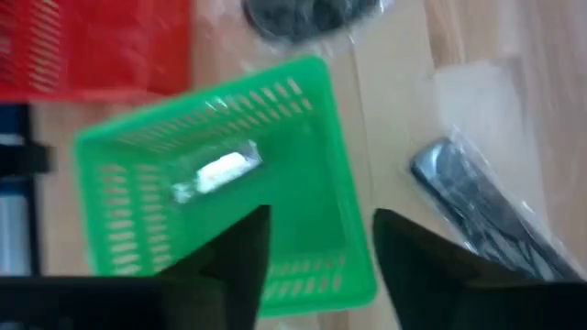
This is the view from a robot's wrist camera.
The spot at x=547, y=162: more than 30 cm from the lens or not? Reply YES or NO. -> NO
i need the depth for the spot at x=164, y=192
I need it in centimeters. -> ~20.8 cm
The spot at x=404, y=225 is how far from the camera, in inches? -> ~3.3 in
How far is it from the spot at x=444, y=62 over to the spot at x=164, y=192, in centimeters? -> ~19.8 cm
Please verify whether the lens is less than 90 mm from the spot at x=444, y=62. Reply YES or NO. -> NO
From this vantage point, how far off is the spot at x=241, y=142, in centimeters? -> ~20.1 cm
